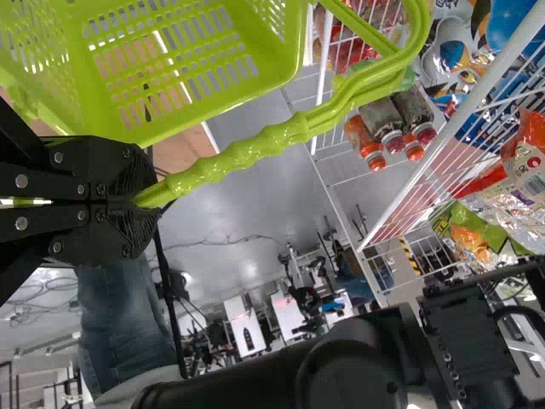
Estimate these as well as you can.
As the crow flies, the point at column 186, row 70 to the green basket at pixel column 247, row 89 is 80mm.
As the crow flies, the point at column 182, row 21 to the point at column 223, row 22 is 48mm.
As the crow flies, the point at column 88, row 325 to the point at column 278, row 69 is 940mm.
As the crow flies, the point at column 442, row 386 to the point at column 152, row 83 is 396mm.
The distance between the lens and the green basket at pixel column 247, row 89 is 363mm.
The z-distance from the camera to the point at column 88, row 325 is 953mm.
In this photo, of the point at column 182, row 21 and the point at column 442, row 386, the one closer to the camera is the point at column 442, row 386.
